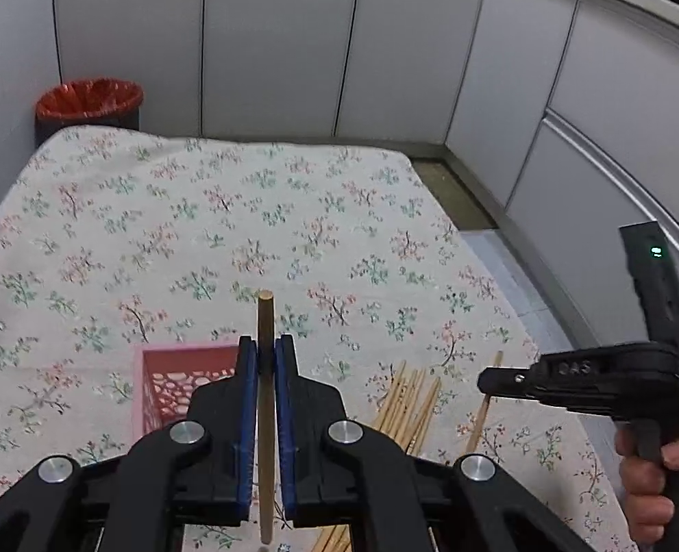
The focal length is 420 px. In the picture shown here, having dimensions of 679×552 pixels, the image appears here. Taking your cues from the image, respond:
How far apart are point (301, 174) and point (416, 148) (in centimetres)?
86.6

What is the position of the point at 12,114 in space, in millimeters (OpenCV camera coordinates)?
(-645, -322, 613)

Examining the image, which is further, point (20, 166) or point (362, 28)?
point (362, 28)

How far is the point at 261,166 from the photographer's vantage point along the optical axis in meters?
0.61

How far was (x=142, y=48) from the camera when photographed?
0.88 m

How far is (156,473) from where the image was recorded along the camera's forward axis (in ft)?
0.21

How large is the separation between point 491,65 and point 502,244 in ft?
1.71

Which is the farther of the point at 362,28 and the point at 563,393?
the point at 362,28

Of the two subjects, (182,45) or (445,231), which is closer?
(445,231)

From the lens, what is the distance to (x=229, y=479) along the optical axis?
0.07 meters

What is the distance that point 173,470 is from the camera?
6.8cm

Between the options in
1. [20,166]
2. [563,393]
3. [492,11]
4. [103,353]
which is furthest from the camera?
[492,11]

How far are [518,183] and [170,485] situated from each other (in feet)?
3.79

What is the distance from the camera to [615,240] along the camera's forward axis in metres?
0.77

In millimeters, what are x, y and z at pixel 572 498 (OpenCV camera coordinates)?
(235, 215, 323)

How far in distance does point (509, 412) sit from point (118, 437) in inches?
14.34

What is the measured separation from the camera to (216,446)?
0.08 m

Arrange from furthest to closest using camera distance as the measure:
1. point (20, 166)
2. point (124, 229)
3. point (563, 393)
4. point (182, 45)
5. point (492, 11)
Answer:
point (492, 11)
point (182, 45)
point (20, 166)
point (124, 229)
point (563, 393)

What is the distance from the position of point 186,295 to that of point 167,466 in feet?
1.23

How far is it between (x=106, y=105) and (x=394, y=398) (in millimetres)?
919

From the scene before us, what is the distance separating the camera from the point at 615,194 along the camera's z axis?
2.465 ft

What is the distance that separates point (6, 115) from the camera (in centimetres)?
58.3

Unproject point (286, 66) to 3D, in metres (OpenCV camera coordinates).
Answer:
(-0.130, -0.568, 1.042)
